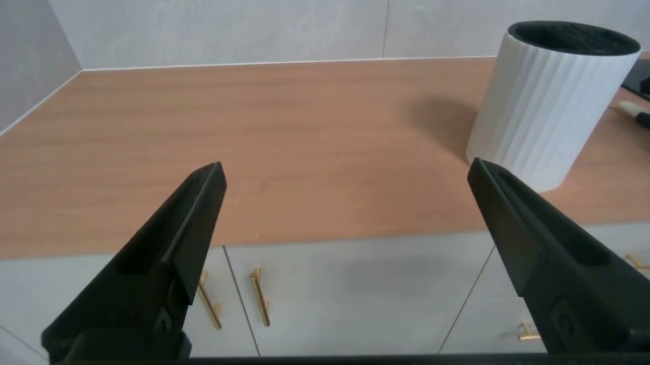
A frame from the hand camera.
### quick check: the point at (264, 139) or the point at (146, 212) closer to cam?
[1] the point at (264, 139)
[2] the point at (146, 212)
[2]

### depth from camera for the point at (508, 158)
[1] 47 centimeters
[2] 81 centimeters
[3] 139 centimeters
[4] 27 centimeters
[1]

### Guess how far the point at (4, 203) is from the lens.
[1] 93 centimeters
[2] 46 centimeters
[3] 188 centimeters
[2]

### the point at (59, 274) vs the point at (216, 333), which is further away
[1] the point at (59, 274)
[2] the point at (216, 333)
[2]

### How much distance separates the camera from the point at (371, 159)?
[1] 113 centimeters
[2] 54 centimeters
[2]

